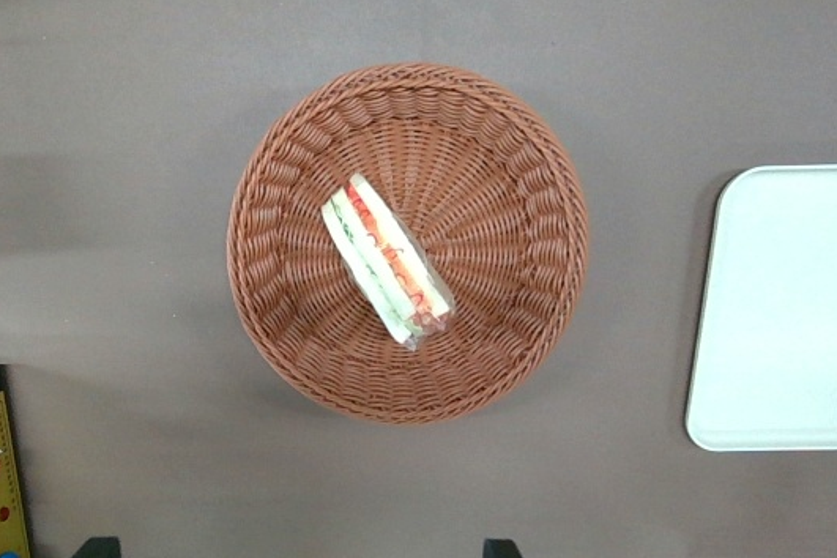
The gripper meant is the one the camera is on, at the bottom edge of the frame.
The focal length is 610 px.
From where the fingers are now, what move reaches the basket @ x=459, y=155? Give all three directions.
right by 10.4 centimeters; up by 15.7 centimeters; forward by 37.8 centimeters

